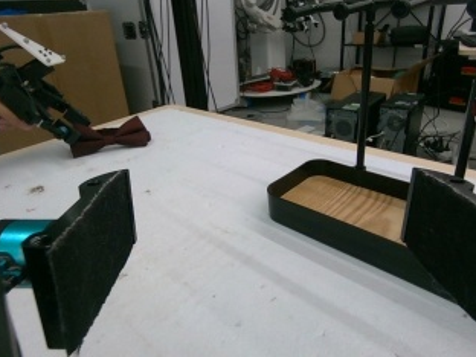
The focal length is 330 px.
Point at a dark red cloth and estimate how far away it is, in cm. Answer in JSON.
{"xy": [131, 136], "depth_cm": 54.1}
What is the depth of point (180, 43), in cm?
145.6
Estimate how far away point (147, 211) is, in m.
0.364
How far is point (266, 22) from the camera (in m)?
2.738
